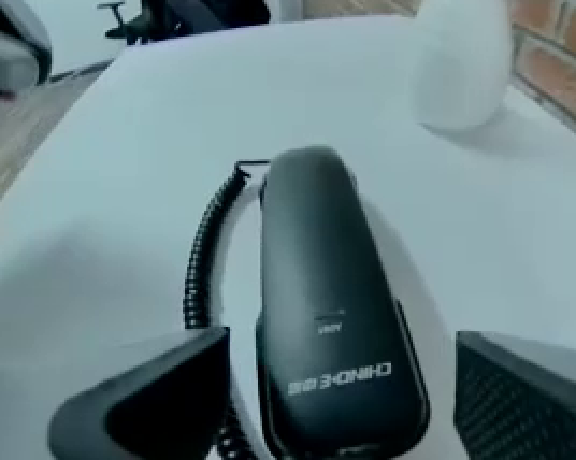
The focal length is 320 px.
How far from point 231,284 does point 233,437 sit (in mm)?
84

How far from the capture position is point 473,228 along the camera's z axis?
0.195m

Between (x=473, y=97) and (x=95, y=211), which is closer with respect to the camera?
(x=473, y=97)

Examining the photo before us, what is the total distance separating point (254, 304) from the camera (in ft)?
0.615

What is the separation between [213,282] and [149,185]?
0.387ft

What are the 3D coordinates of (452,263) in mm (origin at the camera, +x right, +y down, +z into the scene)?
(98, 23, 183)

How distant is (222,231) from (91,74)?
10.369ft

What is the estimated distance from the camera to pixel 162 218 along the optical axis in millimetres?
241

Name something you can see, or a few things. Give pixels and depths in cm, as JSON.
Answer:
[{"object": "handset", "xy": [332, 317], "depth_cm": 10.9}]

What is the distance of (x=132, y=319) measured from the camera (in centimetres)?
18.9

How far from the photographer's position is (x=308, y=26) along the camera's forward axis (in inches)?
20.68

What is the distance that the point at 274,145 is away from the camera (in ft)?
0.928

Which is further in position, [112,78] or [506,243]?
[112,78]

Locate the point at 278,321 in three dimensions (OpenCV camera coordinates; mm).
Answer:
(-4, 32, 115)

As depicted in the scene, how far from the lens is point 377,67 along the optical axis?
1.218ft

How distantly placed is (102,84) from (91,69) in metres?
2.739

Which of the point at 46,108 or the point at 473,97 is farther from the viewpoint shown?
the point at 46,108

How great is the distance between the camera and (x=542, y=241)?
17.8 cm
